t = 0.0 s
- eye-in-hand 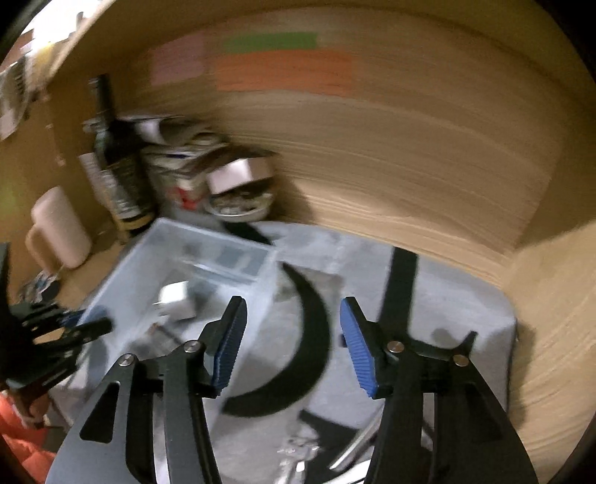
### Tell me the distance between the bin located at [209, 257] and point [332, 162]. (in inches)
approximately 8.4 inches

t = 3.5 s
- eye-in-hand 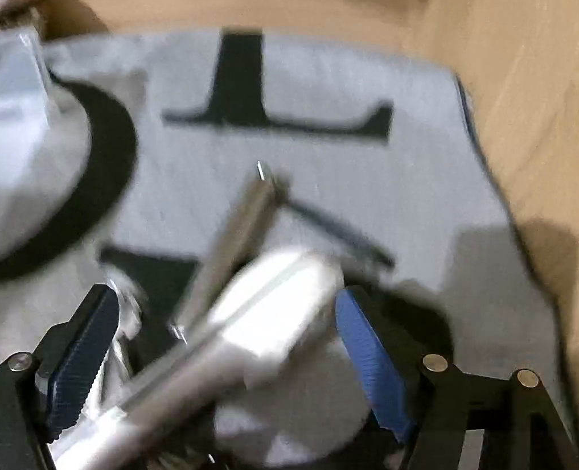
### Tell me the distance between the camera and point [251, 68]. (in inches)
approximately 10.7 inches

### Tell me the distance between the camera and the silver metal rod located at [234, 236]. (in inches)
approximately 6.9 inches

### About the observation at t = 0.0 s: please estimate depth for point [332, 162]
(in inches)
approximately 12.4 inches

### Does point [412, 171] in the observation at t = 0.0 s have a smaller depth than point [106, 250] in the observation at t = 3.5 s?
nope

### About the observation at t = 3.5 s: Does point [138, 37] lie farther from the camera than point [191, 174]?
yep

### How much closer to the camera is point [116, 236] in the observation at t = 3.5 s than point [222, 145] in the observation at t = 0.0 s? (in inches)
6.2 inches

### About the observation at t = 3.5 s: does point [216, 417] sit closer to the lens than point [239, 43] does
yep

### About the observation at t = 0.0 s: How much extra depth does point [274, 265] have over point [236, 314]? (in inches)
approximately 5.1 inches

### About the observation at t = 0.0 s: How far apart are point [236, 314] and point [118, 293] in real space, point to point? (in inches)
approximately 7.8 inches

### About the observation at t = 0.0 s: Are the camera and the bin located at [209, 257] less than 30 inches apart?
yep

